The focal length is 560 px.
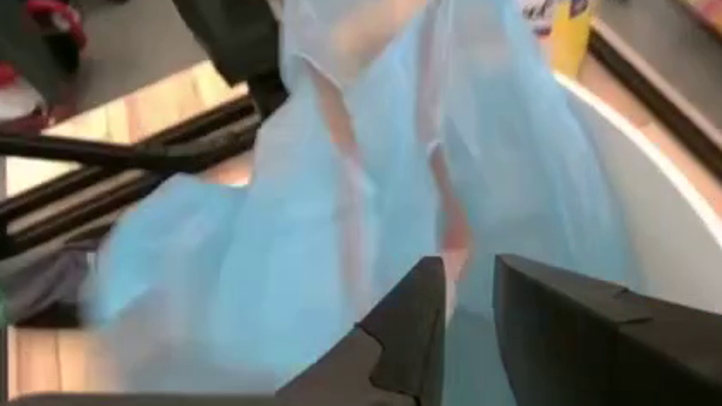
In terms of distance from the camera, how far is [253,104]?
694 millimetres

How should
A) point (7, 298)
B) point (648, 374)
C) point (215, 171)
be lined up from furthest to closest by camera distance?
point (215, 171)
point (7, 298)
point (648, 374)

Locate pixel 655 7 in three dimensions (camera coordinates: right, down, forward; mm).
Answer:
(959, -634, 1699)

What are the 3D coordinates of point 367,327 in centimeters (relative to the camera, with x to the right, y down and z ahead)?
(0.1, 1.7, 7.8)

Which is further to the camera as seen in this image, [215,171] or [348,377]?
[215,171]

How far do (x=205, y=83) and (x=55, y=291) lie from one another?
0.32 meters

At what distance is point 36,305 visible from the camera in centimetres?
59.5

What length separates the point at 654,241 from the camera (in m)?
0.25

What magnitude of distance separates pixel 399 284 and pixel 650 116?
59.2cm

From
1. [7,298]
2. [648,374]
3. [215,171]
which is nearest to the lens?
[648,374]

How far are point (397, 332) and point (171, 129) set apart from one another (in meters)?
0.69

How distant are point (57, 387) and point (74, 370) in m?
0.02

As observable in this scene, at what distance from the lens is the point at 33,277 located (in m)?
0.59

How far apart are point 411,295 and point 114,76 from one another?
224.7 cm

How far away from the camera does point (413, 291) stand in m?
0.09

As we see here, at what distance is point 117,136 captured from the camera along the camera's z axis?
74.8 centimetres

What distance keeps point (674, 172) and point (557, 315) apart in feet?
0.65

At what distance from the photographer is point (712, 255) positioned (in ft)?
0.72

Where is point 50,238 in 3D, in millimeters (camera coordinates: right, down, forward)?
(-352, 40, 671)

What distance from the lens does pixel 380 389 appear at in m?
0.06

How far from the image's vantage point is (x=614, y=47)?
624mm

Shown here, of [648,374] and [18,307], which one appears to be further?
[18,307]
